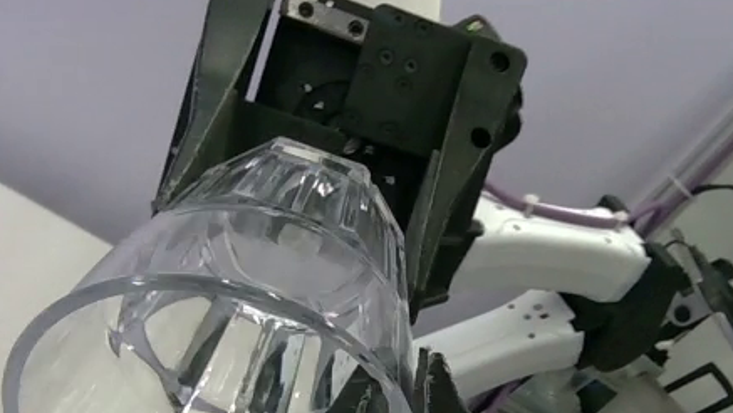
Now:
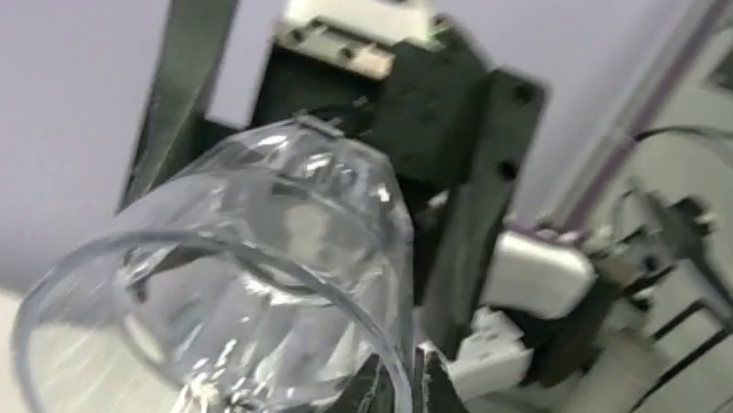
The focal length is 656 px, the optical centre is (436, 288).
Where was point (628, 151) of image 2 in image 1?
[684, 201]
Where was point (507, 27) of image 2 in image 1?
[593, 63]
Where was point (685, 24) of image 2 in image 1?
out of view
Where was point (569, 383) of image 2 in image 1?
out of view
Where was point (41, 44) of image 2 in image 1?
out of view
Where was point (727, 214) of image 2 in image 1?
out of view
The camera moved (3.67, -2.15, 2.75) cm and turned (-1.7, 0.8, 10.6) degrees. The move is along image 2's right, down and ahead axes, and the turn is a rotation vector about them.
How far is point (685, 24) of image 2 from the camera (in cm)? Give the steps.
Match in image 1: out of view, so can't triangulate
Depth by eye ≈ 65.6 cm
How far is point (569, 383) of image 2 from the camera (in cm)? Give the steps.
Match in image 1: out of view, so can't triangulate
Depth by eye ≈ 103.2 cm
